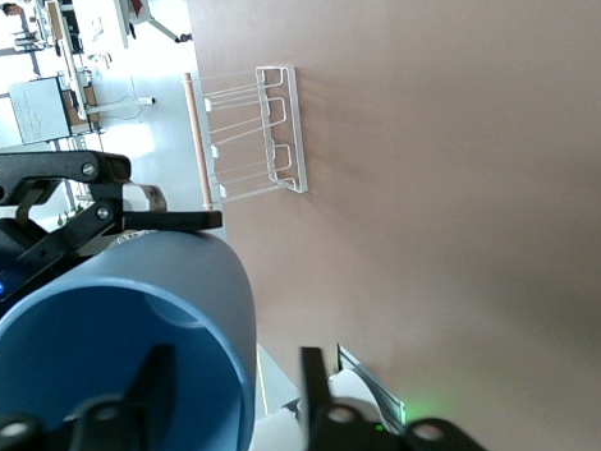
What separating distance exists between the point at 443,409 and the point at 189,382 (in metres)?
0.648

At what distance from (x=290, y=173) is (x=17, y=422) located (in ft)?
2.901

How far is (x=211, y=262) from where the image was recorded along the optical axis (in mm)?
179

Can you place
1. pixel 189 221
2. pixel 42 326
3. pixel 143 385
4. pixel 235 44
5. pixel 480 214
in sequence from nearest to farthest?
pixel 143 385 → pixel 42 326 → pixel 189 221 → pixel 480 214 → pixel 235 44

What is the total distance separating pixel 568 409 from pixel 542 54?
1.210 ft

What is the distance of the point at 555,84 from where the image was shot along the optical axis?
0.449m

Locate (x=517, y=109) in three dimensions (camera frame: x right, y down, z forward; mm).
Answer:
(212, -114, 490)

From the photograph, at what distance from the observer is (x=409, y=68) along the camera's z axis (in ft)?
1.983

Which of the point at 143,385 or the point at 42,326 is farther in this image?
the point at 42,326

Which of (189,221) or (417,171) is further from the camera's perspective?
(417,171)

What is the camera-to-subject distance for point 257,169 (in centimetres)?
112.0

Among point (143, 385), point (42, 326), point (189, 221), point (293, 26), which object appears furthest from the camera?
point (293, 26)

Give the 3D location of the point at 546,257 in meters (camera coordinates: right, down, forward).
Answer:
(0.247, 0.032, 0.515)

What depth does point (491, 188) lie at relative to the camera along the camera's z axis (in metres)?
0.550

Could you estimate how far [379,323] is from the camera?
33.27 inches

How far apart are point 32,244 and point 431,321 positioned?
58.4 centimetres

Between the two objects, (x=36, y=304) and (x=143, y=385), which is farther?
(x=36, y=304)

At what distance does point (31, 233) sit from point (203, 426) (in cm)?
15.0

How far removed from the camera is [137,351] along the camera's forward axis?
0.675 feet

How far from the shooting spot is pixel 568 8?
0.417 metres

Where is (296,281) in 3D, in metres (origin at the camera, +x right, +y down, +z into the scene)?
(-0.012, 0.124, 1.111)

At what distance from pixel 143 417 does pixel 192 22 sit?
4.208 ft

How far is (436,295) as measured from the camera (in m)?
0.688
